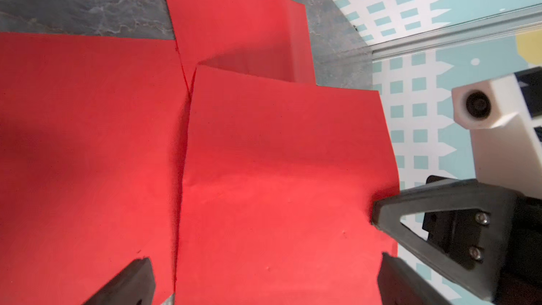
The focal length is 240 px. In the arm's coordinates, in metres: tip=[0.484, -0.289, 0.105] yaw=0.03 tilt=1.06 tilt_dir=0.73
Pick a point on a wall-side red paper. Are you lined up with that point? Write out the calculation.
Wall-side red paper: pixel (291, 164)
Spot straight below the gripper: (149, 239)
Offset right in the image: about 0.061 m
Offset up in the image: about 0.042 m
Image right, in the arm's axes = (cos(yaw), sin(yaw)) = (cos(0.03), sin(0.03)) = (1.000, 0.030)
Image up, in the arm's axes = (-sin(yaw), cos(yaw)) = (-0.030, 1.000)
Move = offset right * image right + offset up * image up = 0.061 * (1.000, 0.030) + 0.042 * (-0.030, 1.000) = (0.060, 0.044) m
Goal = tip + move = (0.484, -0.289) + (0.060, 0.044) = (0.544, -0.245) m
Distance to move = sqrt(0.060^2 + 0.044^2) = 0.074 m
Lined up (within 0.02 m)? 0.074 >= 0.02, so no
